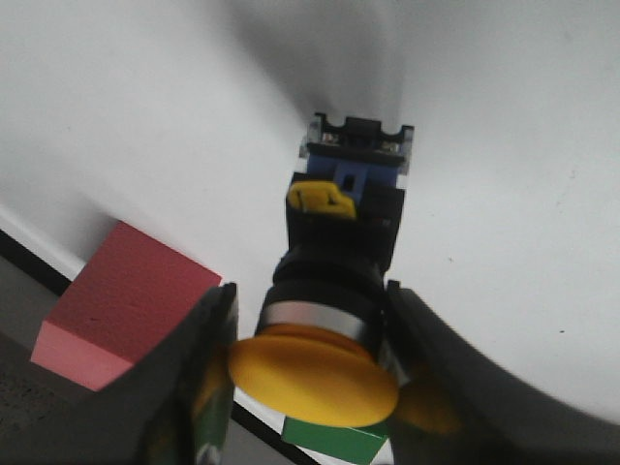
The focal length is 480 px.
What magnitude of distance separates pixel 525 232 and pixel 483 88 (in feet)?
0.198

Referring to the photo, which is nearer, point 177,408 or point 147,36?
point 177,408

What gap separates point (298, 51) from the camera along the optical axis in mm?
145

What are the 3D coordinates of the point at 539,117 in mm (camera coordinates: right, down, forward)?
(66, -28, 140)

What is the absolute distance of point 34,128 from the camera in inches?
8.02

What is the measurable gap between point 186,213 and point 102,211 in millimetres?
48

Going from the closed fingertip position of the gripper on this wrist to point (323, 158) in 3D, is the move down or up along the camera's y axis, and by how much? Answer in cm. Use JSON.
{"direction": "up", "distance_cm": 4.7}

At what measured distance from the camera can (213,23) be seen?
147mm

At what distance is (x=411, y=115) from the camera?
0.150 meters

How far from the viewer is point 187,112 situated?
0.175 metres

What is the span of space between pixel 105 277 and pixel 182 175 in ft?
0.204

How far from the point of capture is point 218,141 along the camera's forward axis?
0.180 m

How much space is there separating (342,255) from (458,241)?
0.086 meters

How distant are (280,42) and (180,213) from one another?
4.02 inches

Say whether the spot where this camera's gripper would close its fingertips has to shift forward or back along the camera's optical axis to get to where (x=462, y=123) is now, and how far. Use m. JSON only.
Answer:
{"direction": "forward", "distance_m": 0.031}

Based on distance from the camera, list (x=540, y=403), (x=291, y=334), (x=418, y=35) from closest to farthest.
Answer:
1. (x=540, y=403)
2. (x=291, y=334)
3. (x=418, y=35)

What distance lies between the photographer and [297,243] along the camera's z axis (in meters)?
0.121

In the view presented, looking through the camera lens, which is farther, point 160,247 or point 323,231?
point 160,247

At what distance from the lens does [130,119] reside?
185mm

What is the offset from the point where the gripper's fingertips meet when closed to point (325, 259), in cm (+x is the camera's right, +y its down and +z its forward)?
(0.4, -2.2, -0.6)

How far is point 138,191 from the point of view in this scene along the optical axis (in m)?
0.214

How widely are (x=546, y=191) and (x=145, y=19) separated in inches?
5.50

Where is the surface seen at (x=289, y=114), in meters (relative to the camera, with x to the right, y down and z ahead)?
(-0.007, -0.033, 0.163)

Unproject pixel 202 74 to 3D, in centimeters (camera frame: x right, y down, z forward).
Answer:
(-3.6, -4.7, 16.1)

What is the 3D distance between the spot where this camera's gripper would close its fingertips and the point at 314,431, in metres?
0.126

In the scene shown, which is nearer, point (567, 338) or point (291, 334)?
point (291, 334)

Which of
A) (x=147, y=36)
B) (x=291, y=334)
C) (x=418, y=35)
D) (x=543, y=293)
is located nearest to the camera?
(x=291, y=334)
